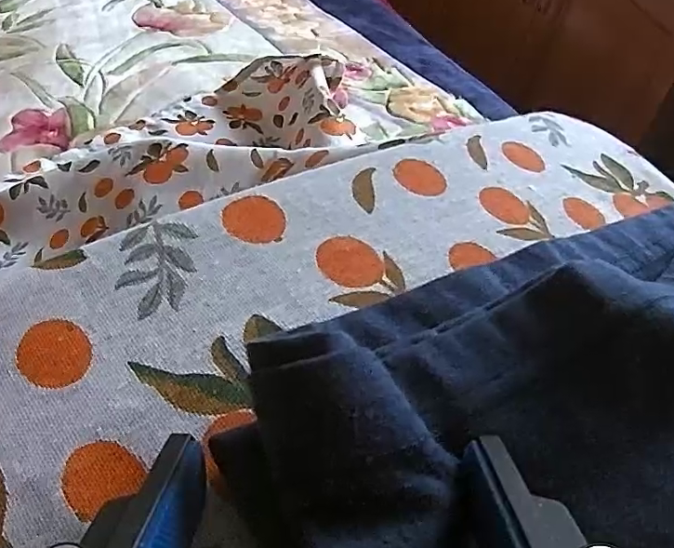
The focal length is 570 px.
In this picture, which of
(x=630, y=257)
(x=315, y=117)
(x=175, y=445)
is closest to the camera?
(x=175, y=445)

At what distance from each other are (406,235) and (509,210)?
0.166ft

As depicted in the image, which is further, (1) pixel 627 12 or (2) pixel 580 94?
(2) pixel 580 94

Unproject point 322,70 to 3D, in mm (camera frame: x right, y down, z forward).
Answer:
(-17, -243, 659)

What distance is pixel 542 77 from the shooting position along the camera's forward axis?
1304mm

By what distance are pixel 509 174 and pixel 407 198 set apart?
0.057 meters

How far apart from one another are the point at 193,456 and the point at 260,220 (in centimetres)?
9.3

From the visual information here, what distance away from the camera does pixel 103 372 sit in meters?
0.138

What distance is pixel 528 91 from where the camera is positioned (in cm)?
134.8

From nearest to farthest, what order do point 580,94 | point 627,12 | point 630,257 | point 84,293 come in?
point 84,293, point 630,257, point 627,12, point 580,94

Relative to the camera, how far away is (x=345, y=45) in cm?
85.4

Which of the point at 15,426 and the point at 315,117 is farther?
the point at 315,117

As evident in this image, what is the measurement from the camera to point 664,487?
119mm

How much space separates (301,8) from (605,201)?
2.719 ft

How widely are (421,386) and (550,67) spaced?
1351 mm

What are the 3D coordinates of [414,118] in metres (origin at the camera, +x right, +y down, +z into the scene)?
(0.100, -0.202, 0.728)

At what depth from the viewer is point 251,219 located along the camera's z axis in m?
0.185

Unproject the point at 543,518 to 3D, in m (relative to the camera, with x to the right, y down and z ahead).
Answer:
(0.034, 0.040, 0.084)

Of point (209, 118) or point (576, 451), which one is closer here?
point (576, 451)

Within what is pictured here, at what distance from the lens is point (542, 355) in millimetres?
144

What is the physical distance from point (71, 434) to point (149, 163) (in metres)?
0.367

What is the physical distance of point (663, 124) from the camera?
1106 millimetres

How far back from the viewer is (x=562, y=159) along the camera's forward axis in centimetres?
25.6
